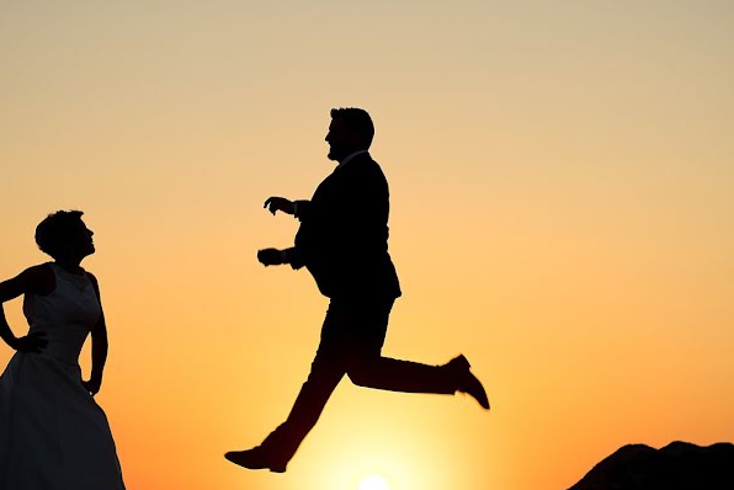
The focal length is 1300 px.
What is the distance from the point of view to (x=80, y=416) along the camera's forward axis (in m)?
9.57

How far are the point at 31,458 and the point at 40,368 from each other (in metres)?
0.69

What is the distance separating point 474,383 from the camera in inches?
360

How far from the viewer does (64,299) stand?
9.52 metres

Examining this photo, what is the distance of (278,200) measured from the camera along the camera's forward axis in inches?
364

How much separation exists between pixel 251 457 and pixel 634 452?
7769mm

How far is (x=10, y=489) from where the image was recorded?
359 inches

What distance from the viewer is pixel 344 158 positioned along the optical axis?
9.23 meters

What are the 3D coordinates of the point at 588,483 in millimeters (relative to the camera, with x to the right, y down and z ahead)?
(2610, 2812, 15296)

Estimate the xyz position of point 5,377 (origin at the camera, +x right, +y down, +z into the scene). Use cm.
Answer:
(-265, 97, 953)

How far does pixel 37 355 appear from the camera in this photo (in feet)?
31.4

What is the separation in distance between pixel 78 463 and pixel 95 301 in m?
1.22

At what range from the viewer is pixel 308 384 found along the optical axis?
9.01 m

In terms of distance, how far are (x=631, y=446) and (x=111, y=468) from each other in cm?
797

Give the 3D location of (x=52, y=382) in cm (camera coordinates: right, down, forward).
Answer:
(-232, 101, 955)

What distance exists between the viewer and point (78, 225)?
9786 millimetres
